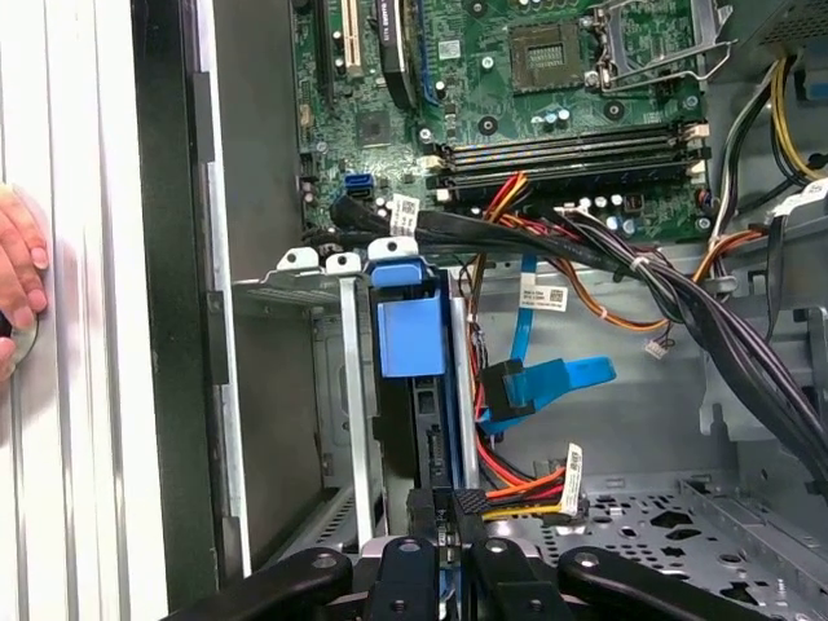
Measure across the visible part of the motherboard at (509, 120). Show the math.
Actual size ~ 24.1 cm
Opposite edges: (299, 120), (703, 120)
Size in pixels = 703 - 299 = 404 px
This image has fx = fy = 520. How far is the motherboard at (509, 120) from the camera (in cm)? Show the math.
Distance = focal length * actual size / size in pixels = 520 * 24.1 / 404 = 31.0 cm
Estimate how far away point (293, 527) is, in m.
0.254
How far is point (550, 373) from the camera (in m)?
0.215
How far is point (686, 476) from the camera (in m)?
0.309
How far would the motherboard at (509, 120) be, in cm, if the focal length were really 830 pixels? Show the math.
Distance = focal length * actual size / size in pixels = 830 * 24.1 / 404 = 49.5 cm
